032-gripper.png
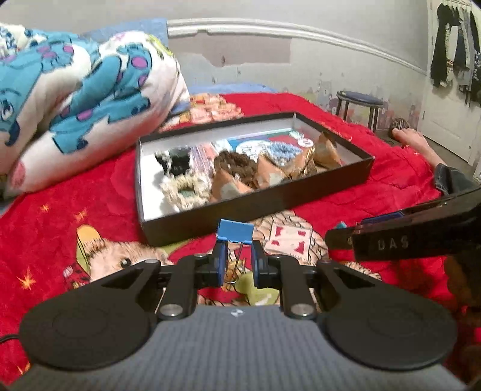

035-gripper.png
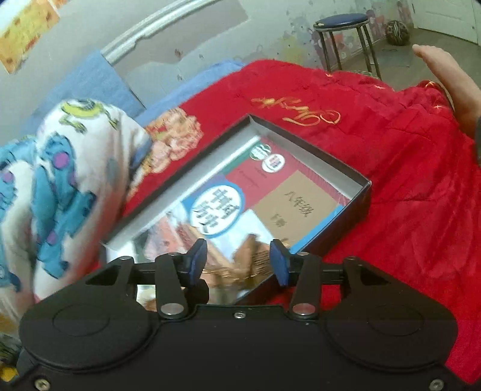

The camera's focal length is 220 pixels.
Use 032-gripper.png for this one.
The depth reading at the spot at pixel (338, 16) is 108.5 cm.
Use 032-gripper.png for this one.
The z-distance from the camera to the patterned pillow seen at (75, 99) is 31.2 cm.
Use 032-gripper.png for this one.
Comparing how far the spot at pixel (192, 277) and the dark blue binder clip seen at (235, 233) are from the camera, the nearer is the spot at pixel (192, 277).
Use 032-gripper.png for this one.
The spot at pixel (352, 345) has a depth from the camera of 4.0 cm.
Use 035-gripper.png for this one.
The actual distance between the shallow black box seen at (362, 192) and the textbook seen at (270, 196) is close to 11.2 cm.
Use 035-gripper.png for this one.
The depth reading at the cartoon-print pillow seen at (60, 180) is 29.4 cm.
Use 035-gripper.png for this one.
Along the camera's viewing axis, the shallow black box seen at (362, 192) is 16.8 cm out.
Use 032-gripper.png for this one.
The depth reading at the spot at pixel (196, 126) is 38.4 cm.
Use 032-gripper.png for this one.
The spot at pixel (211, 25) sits 93.2 cm from the camera.
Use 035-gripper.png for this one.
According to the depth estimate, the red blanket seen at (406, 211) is 17.2 cm from the camera.
